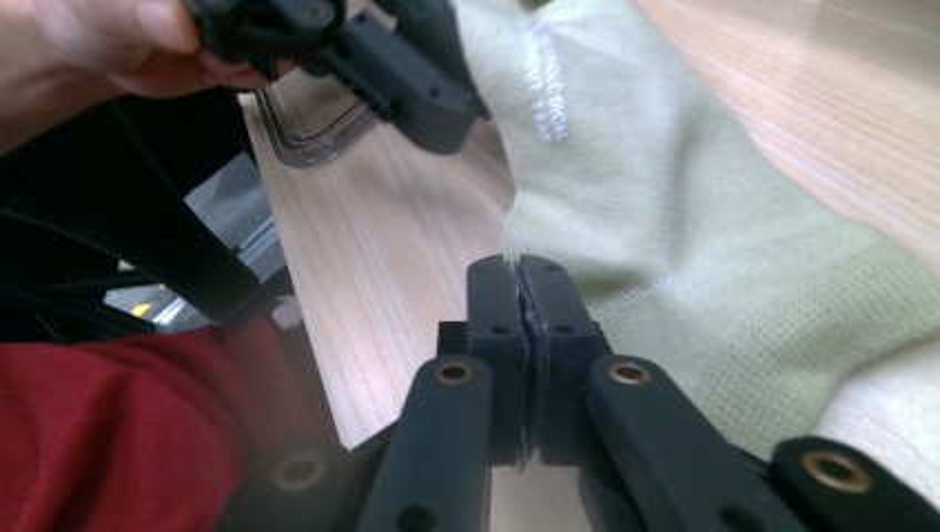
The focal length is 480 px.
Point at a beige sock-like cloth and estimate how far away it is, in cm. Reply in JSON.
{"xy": [746, 289], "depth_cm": 8.6}
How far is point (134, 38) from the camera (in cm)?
15.0
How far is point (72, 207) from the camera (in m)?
0.35
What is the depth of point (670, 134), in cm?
11.6
